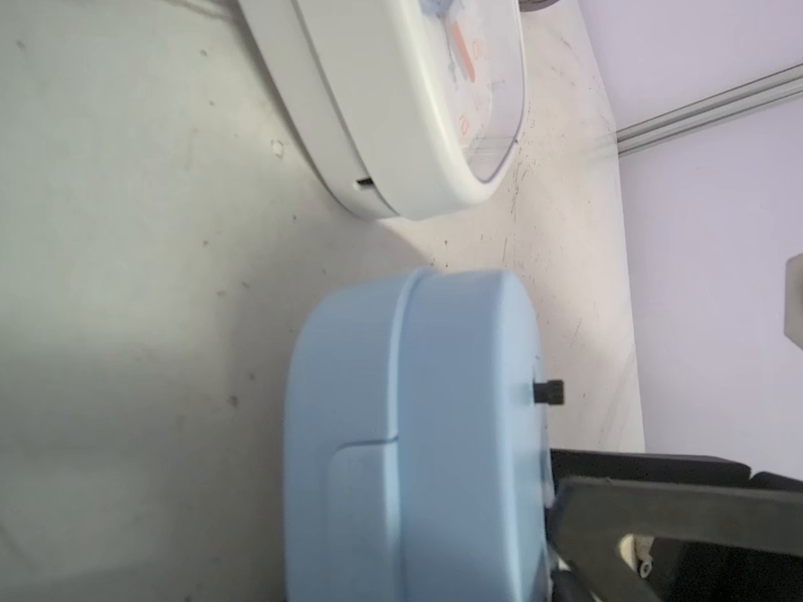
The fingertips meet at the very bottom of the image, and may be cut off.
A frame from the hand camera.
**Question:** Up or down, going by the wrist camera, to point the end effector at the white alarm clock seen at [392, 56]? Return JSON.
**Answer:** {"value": "up"}

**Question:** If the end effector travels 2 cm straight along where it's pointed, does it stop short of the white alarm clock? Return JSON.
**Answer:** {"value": true}

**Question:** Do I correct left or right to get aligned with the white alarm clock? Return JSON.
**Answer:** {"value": "left"}

